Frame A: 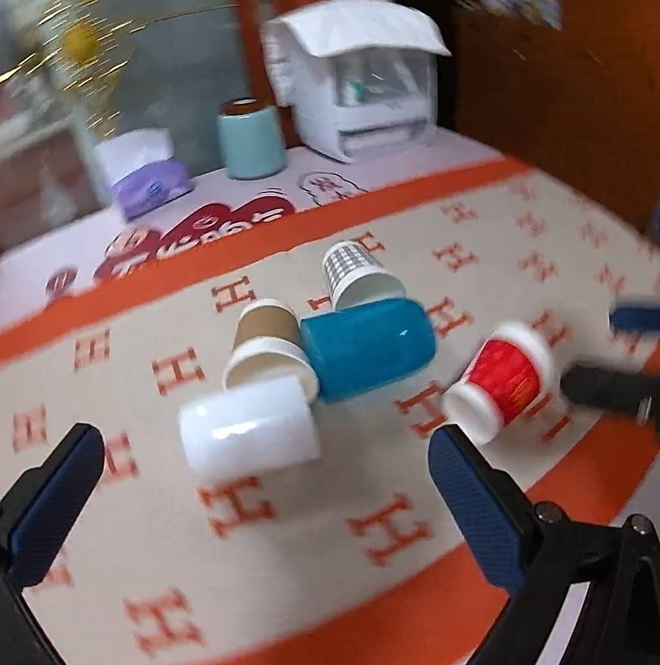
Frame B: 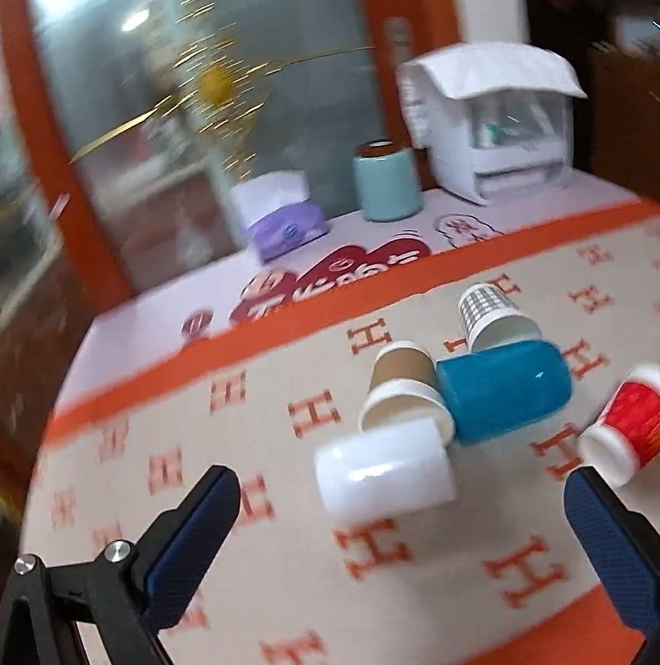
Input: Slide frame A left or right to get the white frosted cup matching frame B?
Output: right
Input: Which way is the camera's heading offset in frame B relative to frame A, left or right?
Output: left
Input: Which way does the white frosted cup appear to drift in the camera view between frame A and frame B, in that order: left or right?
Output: right
